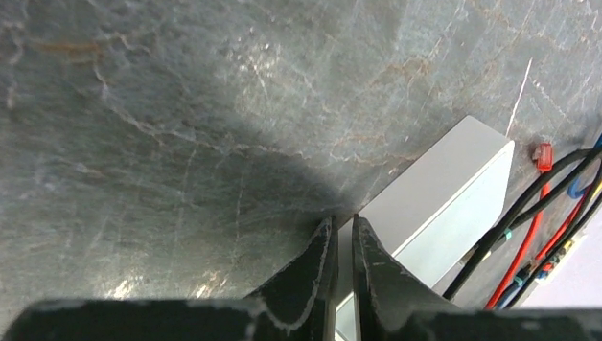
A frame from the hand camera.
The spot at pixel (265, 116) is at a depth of 10.3 centimetres.
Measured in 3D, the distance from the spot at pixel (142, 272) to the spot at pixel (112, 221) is 2.0 centimetres.
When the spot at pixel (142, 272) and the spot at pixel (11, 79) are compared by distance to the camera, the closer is the spot at pixel (11, 79).
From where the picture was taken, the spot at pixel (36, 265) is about 9.0 centimetres away.
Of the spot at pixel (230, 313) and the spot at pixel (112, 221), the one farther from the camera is the spot at pixel (112, 221).
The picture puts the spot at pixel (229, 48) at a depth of 8.7 centimetres.
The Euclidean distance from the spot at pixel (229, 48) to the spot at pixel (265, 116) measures 2.1 centimetres.
